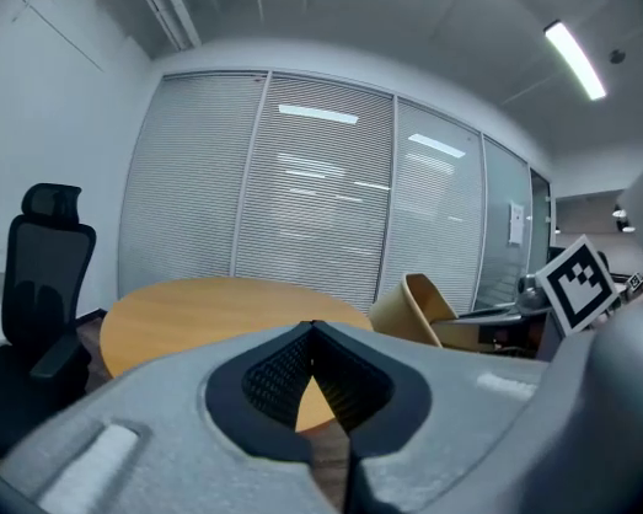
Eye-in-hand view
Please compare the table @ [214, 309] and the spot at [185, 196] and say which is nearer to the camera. the table @ [214, 309]
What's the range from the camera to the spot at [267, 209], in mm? 1233mm
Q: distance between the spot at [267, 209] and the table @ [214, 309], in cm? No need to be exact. 78cm
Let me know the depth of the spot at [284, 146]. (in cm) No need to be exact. 118cm
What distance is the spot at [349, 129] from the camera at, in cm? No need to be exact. 122cm
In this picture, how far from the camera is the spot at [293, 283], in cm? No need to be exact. 133cm
